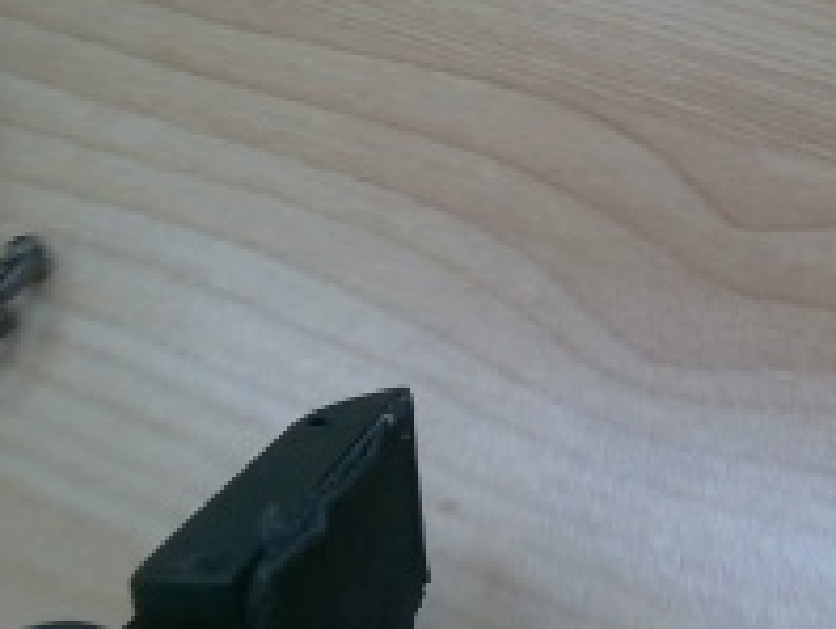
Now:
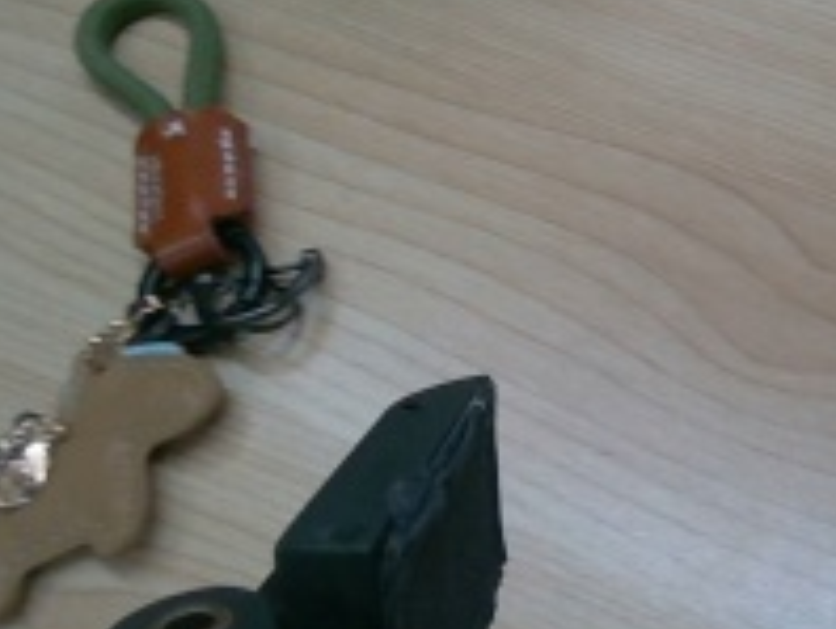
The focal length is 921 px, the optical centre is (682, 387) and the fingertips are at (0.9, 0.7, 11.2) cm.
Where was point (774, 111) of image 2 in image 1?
[663, 16]
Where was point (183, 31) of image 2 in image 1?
out of view
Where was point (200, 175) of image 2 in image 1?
out of view
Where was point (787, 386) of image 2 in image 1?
[695, 392]
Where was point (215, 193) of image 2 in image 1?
out of view
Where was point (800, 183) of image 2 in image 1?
[701, 110]
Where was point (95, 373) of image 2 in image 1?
out of view
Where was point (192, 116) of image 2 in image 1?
out of view
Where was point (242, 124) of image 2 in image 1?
out of view
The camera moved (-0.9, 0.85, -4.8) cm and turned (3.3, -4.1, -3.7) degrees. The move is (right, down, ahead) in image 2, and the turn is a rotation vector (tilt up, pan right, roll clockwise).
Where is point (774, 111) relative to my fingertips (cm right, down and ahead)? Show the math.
Match in image 1: (663, 16)
Lens distortion: small
With the camera's turn undone = (663, 16) rotated by (-3.3, 4.1, 3.7) degrees = (750, 77)
Shift in y = 77 − 111 = -34 px
Pixels from centre = 77 − 387 = -310 px
Depth = (focal length × move down − pixels from centre × move ahead) / shift = (921 × 0.85 − (-310) × (-4.8)) / (-34) = (782.85 − 1488) / (-34) = -705.15 / (-34) = 20.7 cm
Right of the camera = (x − centre x) × depth / focal length = (774 − 682) × 20.7 / 921 = 2.1 cm
Down from the camera = (y − centre y) × depth / focal length = (111 − 387) × 20.7 / 921 = -6.2 cm
Offset = (right, down, depth) − fingertips = (2.1, -6.2, 20.7) − (0.9, 0.7, 11.2) = (1.2, -6.9, 9.5) cm
Between the fingers? no
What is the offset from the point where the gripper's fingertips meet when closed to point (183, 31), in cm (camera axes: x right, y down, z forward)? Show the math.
Match in image 1: out of view, so can't triangulate
Depth ≈ 23.5 cm
Right of the camera ≈ -12.9 cm
Down from the camera ≈ -9.2 cm
Offset = (right, down, depth) − fingertips = (-12.9, -9.2, 23.5) − (0.9, 0.7, 11.2) = (-13.8, -9.9, 12.3) cm
Between the fingers? no
